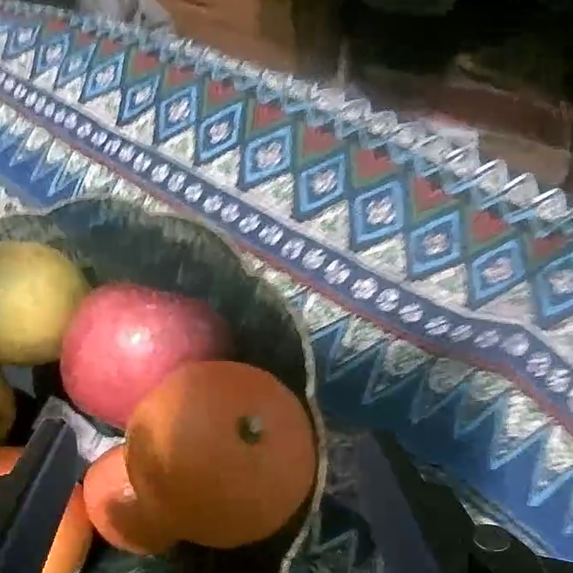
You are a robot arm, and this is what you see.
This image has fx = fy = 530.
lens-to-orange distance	15.5 cm
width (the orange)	6.0 cm
